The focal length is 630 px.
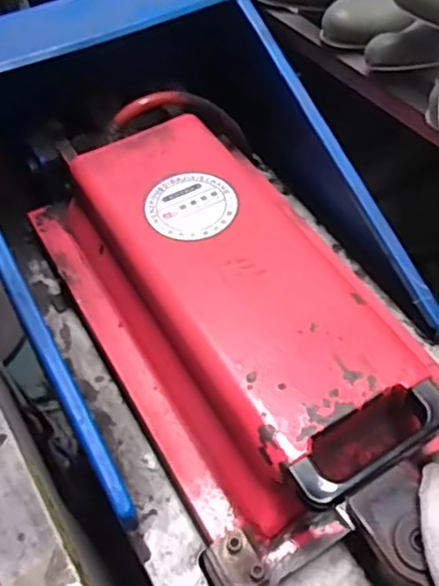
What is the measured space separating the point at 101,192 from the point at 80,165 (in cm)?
5.7

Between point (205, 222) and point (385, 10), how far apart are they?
330 millimetres

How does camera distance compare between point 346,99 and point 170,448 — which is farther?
point 346,99

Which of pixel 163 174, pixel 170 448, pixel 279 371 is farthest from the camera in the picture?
pixel 163 174

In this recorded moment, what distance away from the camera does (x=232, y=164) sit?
712mm

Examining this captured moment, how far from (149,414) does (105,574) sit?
0.55 meters

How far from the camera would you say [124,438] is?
25.73 inches

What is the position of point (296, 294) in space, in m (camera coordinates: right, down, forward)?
(0.072, 0.001, 0.584)

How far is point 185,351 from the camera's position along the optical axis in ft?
1.93

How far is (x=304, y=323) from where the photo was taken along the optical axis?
56.6 cm

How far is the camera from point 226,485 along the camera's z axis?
571 millimetres

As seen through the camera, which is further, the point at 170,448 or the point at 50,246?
the point at 50,246

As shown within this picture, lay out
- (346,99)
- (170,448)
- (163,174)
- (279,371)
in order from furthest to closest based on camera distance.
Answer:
(346,99) > (163,174) > (170,448) > (279,371)

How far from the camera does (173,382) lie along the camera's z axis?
2.030ft

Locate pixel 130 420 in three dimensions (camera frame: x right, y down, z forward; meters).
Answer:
(-0.091, 0.130, 0.664)

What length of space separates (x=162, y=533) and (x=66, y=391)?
15.9 centimetres

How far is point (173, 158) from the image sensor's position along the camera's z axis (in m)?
0.70

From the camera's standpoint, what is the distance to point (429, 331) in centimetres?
70.5

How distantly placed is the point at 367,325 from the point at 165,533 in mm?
268

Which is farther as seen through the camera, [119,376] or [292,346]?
[119,376]

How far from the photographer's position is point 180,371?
61.3 cm

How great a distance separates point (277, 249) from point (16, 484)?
343 mm

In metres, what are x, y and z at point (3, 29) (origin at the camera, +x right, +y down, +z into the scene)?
(-0.254, -0.311, 0.740)
